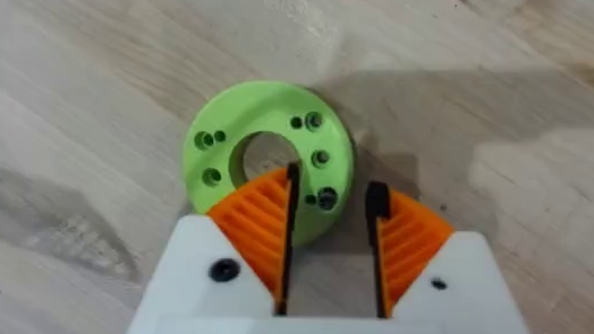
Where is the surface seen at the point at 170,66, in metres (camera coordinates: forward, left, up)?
(0.231, 0.068, 0.055)

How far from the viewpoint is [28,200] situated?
0.256 metres

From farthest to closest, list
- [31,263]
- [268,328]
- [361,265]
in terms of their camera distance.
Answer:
[31,263] > [361,265] > [268,328]

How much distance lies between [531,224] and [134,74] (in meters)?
0.230

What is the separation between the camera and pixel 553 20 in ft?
0.650

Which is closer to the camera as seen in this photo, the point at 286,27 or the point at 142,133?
the point at 286,27

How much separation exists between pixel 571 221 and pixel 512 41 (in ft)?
0.327

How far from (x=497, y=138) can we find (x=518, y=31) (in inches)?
2.17

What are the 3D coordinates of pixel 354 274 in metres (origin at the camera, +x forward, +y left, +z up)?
(0.232, -0.032, -0.061)

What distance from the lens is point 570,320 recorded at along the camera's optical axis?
217mm

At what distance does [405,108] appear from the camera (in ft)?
0.705

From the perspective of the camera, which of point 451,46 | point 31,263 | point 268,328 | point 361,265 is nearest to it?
point 268,328

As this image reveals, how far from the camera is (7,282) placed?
26.6 cm

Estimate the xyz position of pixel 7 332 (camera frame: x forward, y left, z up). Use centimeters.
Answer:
(27.1, 17.9, -10.3)

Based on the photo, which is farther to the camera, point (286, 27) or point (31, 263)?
point (31, 263)

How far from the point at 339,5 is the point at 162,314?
0.168 m

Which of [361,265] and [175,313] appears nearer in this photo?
[175,313]

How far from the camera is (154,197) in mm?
243

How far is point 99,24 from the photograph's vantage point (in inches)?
9.21

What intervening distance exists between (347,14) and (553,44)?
10.5 centimetres

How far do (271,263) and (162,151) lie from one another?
0.121m

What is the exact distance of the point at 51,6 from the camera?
237 mm

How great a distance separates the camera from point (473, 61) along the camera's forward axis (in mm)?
207
